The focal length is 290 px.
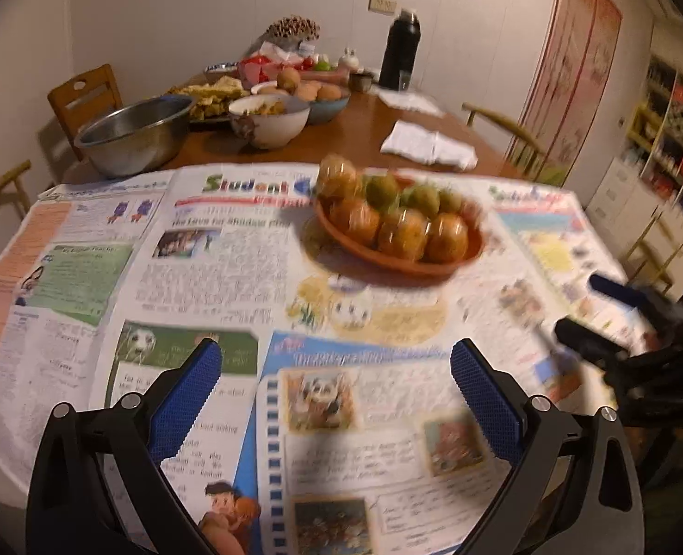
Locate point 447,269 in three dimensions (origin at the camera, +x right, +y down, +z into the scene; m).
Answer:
(0.081, -0.006, 0.208)

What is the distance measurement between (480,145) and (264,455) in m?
0.659

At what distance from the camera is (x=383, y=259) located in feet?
0.673

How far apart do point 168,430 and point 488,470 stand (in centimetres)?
17.4

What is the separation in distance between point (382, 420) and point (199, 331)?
0.423ft

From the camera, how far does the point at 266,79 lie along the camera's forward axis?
1.800 feet

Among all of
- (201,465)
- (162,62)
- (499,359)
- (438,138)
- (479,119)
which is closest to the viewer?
(201,465)

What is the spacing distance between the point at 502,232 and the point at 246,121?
1.124 feet

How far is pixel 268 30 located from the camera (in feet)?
2.399

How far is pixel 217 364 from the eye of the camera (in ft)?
0.352

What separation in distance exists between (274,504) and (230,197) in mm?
261

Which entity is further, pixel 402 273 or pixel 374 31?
pixel 374 31

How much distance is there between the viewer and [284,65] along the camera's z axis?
56.8cm

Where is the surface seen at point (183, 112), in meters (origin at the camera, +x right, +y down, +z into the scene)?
(-0.192, -0.200, 0.265)

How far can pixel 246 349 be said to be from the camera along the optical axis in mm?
170

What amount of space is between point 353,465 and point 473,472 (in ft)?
0.248

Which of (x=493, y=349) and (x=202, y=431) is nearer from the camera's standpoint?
(x=202, y=431)

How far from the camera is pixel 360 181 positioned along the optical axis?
0.233 meters

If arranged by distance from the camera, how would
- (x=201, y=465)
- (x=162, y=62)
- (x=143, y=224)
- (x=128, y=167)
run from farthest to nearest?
(x=162, y=62) > (x=128, y=167) > (x=143, y=224) > (x=201, y=465)

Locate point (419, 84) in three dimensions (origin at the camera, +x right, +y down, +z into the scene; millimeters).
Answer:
(379, -908, 1087)

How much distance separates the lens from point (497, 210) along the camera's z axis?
33.4 centimetres

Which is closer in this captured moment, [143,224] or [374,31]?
[143,224]

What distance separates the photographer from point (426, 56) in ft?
3.207
